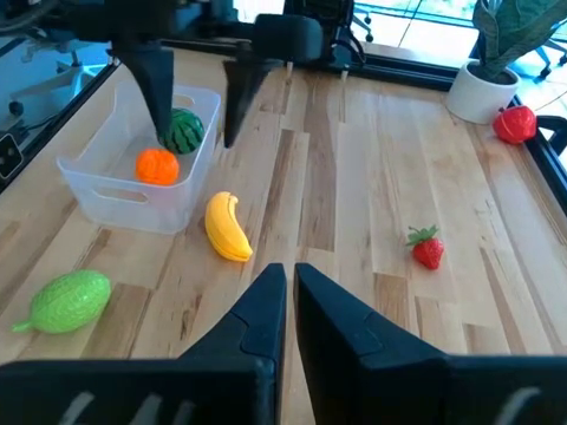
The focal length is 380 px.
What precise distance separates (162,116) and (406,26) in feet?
10.641

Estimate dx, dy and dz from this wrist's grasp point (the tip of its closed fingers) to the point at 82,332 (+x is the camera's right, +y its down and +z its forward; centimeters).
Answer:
(-18.5, 9.0, 22.4)

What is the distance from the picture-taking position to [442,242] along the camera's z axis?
48.7 cm

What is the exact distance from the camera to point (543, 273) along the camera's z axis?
47.9cm

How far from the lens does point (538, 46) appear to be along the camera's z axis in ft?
2.090

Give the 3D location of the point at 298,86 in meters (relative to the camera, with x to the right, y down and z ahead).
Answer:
(0.026, -0.229, 0.703)

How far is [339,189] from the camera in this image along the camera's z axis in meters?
0.525

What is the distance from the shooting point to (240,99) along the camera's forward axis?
0.962ft

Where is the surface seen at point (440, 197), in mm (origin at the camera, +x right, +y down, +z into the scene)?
(214, -20, 546)

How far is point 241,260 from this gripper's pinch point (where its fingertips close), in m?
0.306

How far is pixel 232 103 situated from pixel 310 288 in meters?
0.235

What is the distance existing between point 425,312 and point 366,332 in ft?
1.244

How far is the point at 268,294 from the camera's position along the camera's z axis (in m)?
0.083

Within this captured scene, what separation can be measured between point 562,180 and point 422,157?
7.81 inches

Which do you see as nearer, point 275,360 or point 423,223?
point 275,360

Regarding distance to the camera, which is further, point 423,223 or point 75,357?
point 423,223

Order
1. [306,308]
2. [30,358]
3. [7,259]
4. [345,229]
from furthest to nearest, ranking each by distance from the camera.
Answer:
[345,229], [7,259], [30,358], [306,308]

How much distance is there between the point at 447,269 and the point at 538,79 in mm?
3082

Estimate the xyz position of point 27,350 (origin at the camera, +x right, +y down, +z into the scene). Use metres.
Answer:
(-0.224, 0.120, 0.315)

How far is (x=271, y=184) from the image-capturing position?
51.2 cm

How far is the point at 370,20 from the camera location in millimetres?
3053

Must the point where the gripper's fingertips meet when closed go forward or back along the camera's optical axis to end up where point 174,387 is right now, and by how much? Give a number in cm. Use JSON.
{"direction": "back", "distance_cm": 7.5}

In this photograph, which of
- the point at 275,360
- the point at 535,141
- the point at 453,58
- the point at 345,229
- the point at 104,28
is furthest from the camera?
the point at 453,58

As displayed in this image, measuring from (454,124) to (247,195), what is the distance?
0.417 metres

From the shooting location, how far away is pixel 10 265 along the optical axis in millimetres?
367

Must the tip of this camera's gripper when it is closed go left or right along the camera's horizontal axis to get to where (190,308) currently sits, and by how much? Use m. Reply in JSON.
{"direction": "left", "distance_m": 0.093}

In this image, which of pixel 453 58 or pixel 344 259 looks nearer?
pixel 344 259
